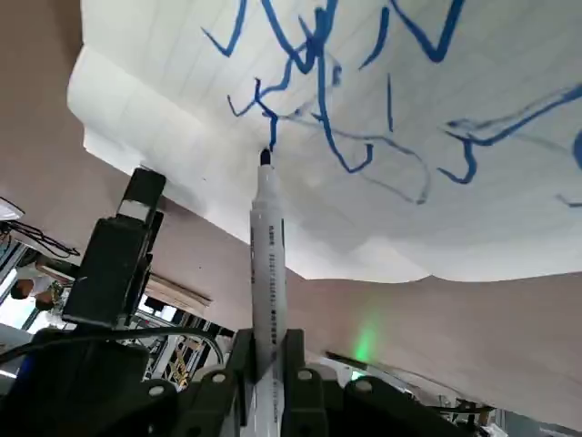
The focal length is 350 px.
The distance of point <496, 185> from the blue-and-white marker at <266, 264> is about 9.0 cm.
The distance separating point <207, 199> and point <124, 271> is roughly 7.1 cm.
Measured from the camera, the blue-and-white marker at <266, 264> is 14.2 cm away.
As the crow flies, point <24, 362> to point <549, 155> is 28.8 cm.
